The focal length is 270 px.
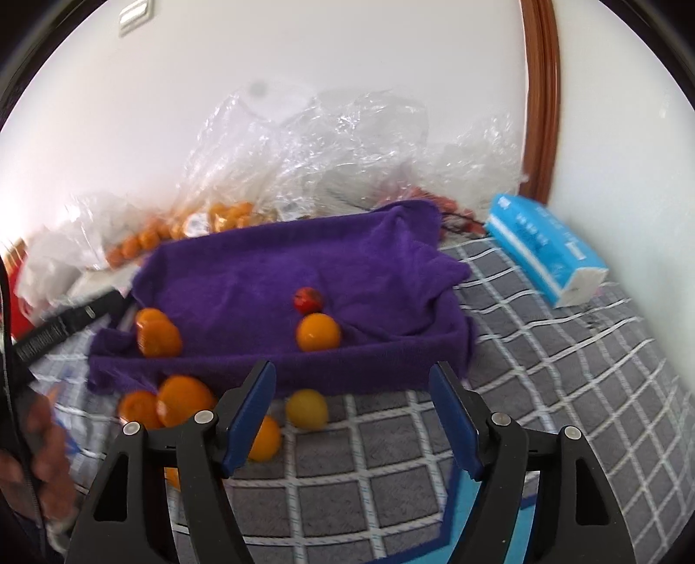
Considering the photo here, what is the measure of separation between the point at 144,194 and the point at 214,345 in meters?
0.429

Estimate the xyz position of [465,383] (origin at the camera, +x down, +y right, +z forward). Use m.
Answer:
(0.064, 0.082, 0.177)

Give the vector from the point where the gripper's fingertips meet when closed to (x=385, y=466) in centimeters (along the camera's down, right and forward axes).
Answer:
(6.5, 1.8, 0.6)

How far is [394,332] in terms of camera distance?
0.213 m

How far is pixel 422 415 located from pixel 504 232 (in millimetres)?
245

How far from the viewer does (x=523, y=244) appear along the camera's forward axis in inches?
10.05

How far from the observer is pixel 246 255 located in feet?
1.021

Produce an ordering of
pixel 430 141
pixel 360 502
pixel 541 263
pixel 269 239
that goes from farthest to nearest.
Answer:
1. pixel 430 141
2. pixel 269 239
3. pixel 541 263
4. pixel 360 502

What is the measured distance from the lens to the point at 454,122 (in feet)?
1.293

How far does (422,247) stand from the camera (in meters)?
0.248

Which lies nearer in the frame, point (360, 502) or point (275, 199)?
point (360, 502)

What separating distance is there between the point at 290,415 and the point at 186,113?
50.1cm

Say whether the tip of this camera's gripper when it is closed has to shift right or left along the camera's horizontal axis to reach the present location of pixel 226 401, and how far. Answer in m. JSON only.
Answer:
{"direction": "left", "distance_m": 0.044}

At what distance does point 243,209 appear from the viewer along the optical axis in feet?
1.209

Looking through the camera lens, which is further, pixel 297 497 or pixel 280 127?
pixel 280 127

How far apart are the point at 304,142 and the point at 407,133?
0.136 meters

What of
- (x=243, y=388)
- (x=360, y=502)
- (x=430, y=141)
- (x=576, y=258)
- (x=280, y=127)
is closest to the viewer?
(x=243, y=388)

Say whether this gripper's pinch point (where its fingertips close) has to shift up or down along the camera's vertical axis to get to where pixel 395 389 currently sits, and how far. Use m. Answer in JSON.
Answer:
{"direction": "down", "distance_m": 0.028}

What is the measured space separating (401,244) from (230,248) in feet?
0.679

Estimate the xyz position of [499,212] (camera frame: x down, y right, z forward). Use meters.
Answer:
(-0.104, 0.184, 0.288)

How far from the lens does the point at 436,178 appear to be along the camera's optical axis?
1.246 ft

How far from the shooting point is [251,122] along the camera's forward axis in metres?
0.308

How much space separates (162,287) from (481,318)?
36.0 centimetres

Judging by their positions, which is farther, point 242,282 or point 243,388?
point 242,282

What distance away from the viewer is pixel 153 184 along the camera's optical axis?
38.4cm

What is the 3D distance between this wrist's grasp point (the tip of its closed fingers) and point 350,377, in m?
0.042

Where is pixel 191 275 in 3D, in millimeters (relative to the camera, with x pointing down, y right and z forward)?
(-26, -202, 292)
